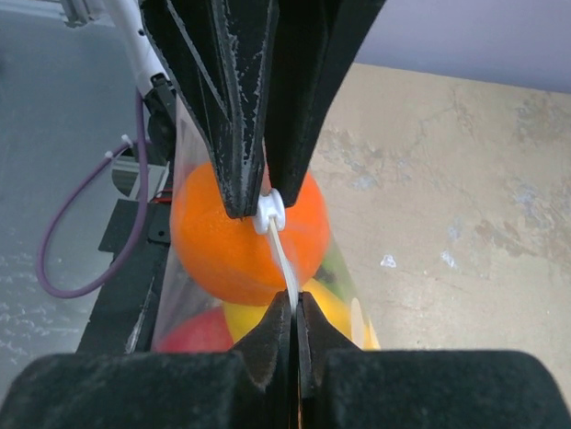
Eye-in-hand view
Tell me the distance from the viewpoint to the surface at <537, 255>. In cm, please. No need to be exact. approx. 45 centimetres
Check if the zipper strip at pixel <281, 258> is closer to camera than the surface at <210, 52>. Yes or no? no
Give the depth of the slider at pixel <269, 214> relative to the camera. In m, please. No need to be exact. approx. 0.14 metres
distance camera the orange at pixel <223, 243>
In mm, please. approx. 156 millimetres
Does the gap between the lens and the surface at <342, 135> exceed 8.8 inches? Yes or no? yes
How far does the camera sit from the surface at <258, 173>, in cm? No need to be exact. approx. 13 centimetres
